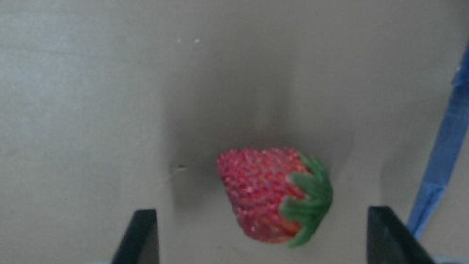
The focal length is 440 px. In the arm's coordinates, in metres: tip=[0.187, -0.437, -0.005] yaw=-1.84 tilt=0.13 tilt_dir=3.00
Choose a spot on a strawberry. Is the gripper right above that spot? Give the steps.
Strawberry: at (279, 192)
Where the gripper would land: (260, 219)
Offset right in the picture ~ 0.004 m
Offset up in the picture ~ 0.026 m
Picture right, in the arm's axes = (cos(yaw), sin(yaw)) = (cos(-1.84), sin(-1.84)) = (-0.266, -0.964)
Picture up, in the arm's axes = (-sin(yaw), cos(yaw)) = (0.964, -0.266)
Move = offset right * picture right + offset up * picture up = 0.004 * (-0.266, -0.964) + 0.026 * (0.964, -0.266) = (0.024, -0.011) m
New position = tip + move = (0.187, -0.437) + (0.024, -0.011) = (0.211, -0.448) m
Distance to move = sqrt(0.024**2 + (-0.011)**2) = 0.026 m
Lined up (within 0.02 m)? 0.026 >= 0.02, so no
